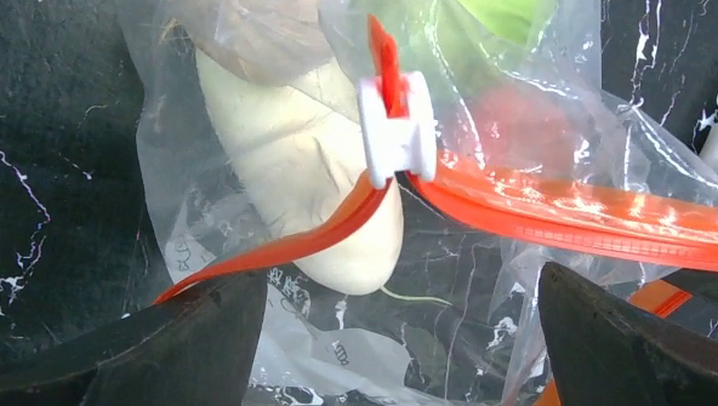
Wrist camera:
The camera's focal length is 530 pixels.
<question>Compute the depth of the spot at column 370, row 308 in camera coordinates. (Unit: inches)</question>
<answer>10.7 inches</answer>
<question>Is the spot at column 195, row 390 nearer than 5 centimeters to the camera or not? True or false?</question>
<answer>false</answer>
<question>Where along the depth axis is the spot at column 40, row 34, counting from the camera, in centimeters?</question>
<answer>20.3 centimeters</answer>
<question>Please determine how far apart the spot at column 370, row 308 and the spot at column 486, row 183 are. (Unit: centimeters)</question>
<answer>18.3 centimeters</answer>
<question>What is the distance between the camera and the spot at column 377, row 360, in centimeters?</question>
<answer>28.1 centimeters</answer>
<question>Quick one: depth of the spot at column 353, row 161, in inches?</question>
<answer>6.8 inches</answer>
